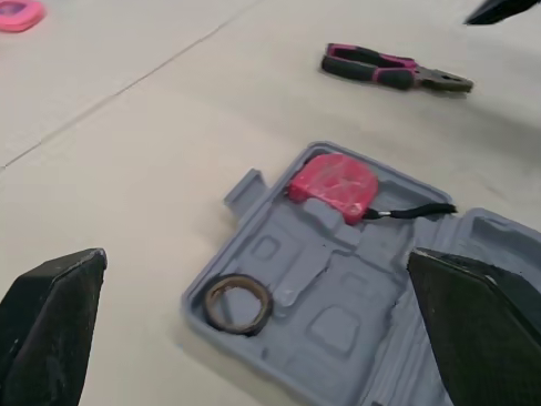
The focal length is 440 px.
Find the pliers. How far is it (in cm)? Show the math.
Location: (390, 68)
Endpoints: (323, 56), (472, 87)
Apparent size = √((472 − 323)² + (87 − 56)²) = 152 px
Actual size ≈ 15.3 cm
Depth = focal length × actual size ÷ apparent size = 440 × 15.3 ÷ 152 = 44.3 cm
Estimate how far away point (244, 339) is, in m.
0.25
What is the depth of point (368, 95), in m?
0.44
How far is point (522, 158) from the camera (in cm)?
39.3
